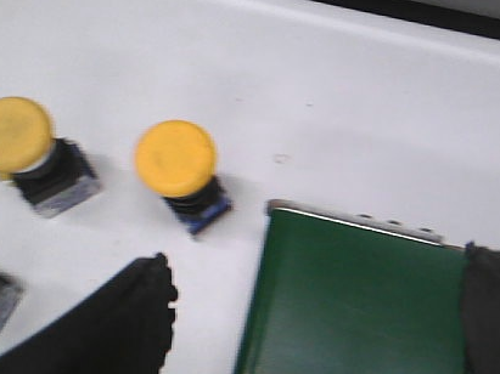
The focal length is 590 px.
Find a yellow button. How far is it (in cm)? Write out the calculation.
Pixel: (174, 152)
Opposite edges: (135, 159), (215, 159)
Apparent size = 215 - 135 = 80 px
Real size ~ 3.6 cm
Depth = focal length * real size / apparent size = 590 * 3.6 / 80 = 26.6 cm
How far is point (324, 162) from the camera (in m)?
0.359
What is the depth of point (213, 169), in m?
0.277
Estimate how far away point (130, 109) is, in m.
0.365
